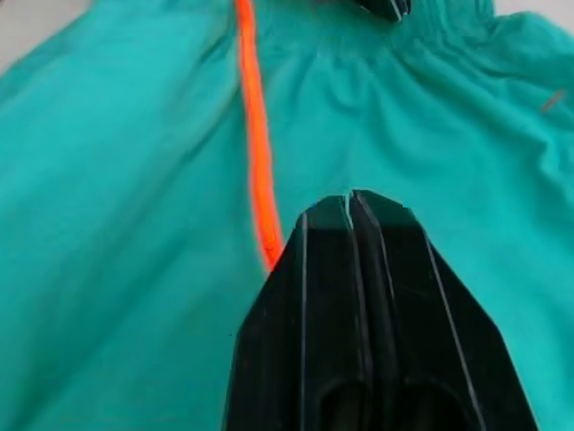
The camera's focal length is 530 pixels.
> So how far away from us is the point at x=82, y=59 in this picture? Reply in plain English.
0.168 m from the camera.
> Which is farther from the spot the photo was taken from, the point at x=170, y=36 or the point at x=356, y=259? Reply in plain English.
It would be the point at x=170, y=36.
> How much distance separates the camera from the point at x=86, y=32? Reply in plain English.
Maybe 0.178 m.
